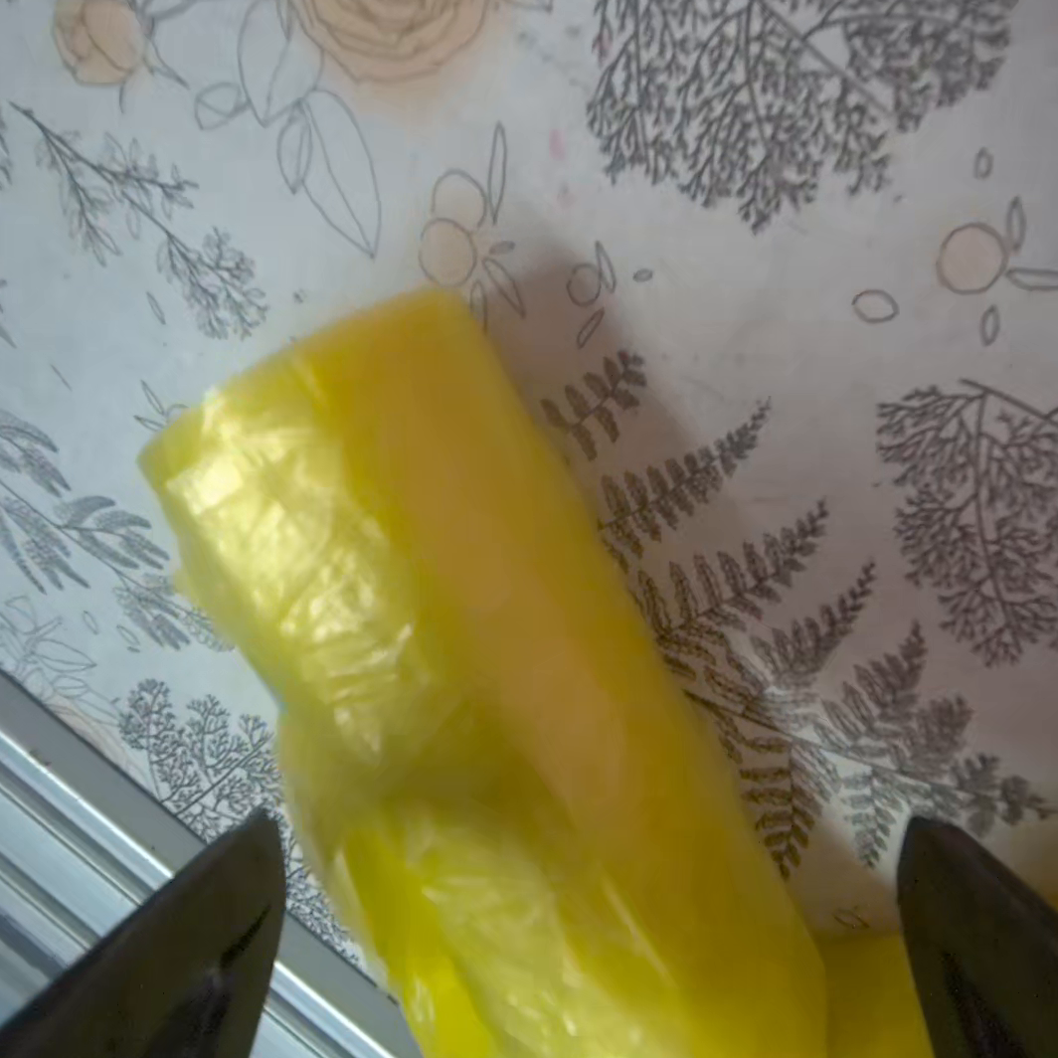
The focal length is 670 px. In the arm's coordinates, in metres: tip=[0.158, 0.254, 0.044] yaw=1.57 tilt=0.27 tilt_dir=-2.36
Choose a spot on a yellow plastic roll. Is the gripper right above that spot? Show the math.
Yellow plastic roll: pixel (540, 861)
Where the gripper would land: (587, 873)
Gap right in the image ≈ -0.005 m
Gap up in the image ≈ 0.007 m
Image right, in the arm's axes = (cos(yaw), sin(yaw)) = (cos(1.57), sin(1.57)) = (0.001, 1.000)
Image up, in the arm's axes = (-sin(yaw), cos(yaw)) = (-1.000, 0.001)
Move = gap right * image right + gap up * image up = -0.005 * (0.001, 1.000) + 0.007 * (-1.000, 0.001) = (-0.007, -0.005) m
New position = tip + move = (0.158, 0.254) + (-0.007, -0.005) = (0.151, 0.249) m
Length of the move = sqrt((-0.007)^2 + (-0.005)^2) = 0.009 m
Lined up (within 0.02 m)? 0.009 < 0.02, so yes
